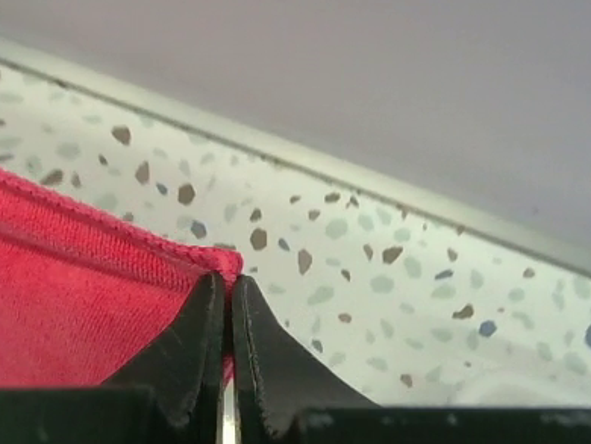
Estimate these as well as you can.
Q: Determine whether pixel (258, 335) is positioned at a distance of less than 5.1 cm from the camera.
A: no
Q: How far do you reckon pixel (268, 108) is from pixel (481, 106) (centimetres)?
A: approx. 17.1 cm
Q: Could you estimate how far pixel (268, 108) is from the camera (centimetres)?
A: approx. 50.6 cm
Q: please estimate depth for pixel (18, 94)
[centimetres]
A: approx. 49.5 cm
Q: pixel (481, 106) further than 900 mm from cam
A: no
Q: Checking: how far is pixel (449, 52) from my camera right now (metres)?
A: approx. 0.392 m
